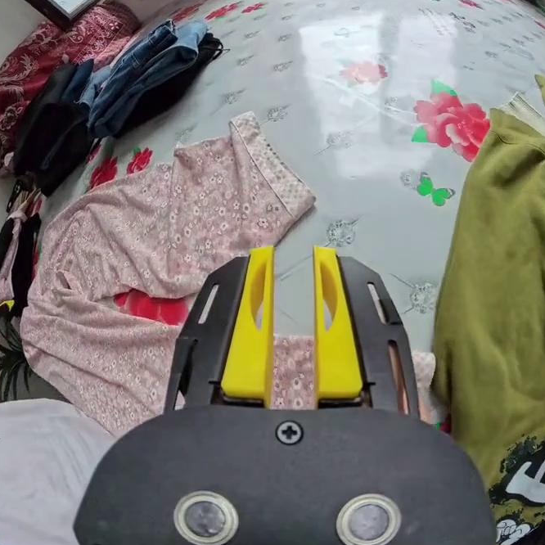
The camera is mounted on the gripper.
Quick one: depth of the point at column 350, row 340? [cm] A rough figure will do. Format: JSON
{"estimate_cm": 7}
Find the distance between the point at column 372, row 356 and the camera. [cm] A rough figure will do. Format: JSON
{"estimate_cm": 7}
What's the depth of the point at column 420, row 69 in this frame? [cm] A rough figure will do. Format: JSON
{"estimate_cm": 21}
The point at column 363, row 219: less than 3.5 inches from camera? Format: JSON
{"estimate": false}
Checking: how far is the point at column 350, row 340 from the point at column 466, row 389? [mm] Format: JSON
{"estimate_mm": 175}
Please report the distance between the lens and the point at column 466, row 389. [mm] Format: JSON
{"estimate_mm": 140}
